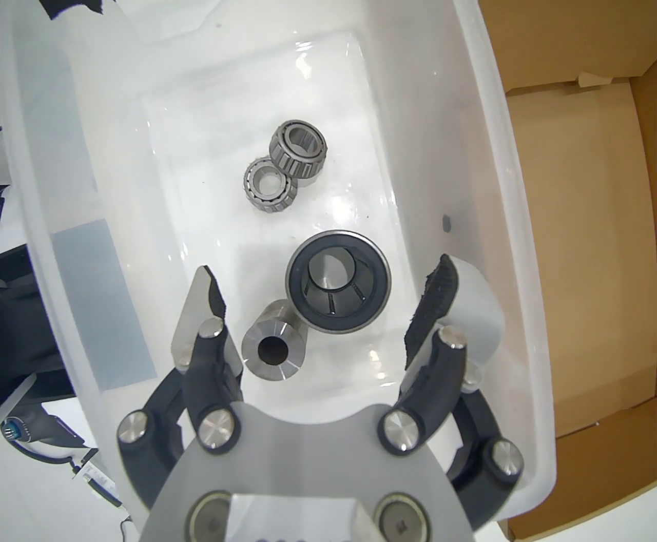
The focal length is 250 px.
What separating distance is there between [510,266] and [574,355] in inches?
6.86

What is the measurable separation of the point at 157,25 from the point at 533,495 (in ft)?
1.062

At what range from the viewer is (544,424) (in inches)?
3.75

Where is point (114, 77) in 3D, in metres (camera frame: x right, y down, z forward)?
(-0.143, -0.127, 0.157)

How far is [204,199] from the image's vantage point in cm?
18.2

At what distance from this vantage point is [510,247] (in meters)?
0.089

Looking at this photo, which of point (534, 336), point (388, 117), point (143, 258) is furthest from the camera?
point (143, 258)

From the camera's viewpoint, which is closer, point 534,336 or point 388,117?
point 534,336

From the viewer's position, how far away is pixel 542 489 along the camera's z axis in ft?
0.313

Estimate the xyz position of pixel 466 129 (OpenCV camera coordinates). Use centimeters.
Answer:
(5.9, -5.3, 9.5)

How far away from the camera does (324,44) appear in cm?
16.8

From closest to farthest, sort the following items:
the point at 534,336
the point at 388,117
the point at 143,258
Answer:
the point at 534,336, the point at 388,117, the point at 143,258

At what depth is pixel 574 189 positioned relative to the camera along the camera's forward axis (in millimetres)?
168

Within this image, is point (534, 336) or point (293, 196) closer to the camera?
point (534, 336)

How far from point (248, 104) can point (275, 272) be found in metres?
0.125

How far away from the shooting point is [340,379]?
193 mm

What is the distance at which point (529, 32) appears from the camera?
12.0cm

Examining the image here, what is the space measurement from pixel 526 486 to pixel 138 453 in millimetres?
157

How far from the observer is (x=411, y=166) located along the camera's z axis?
0.498ft

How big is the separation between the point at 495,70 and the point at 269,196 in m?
0.132

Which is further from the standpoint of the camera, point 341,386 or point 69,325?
point 341,386

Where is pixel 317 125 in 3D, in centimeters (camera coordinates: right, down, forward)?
(-0.3, -9.8, 17.5)

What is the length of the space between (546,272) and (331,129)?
194 millimetres
